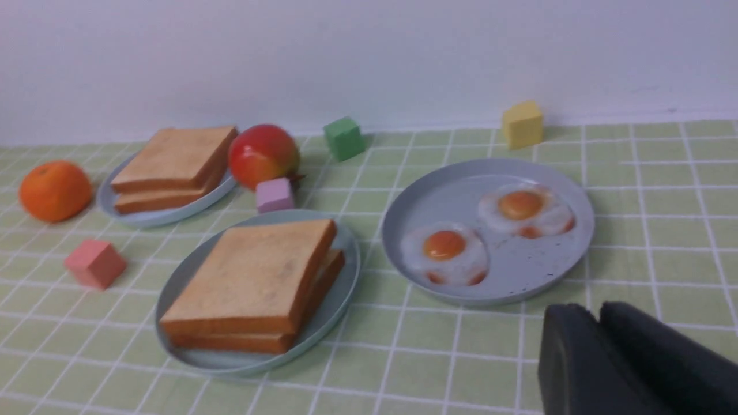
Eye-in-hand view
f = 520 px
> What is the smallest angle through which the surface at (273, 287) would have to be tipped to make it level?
7°
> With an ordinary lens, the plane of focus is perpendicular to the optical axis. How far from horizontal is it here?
52°
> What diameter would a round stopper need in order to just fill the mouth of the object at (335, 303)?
18.3 cm
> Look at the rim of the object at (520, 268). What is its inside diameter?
18.0 cm
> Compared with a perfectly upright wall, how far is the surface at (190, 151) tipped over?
90°
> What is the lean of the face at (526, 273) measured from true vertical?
89°
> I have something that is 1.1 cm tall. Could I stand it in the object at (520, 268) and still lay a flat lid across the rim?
Yes
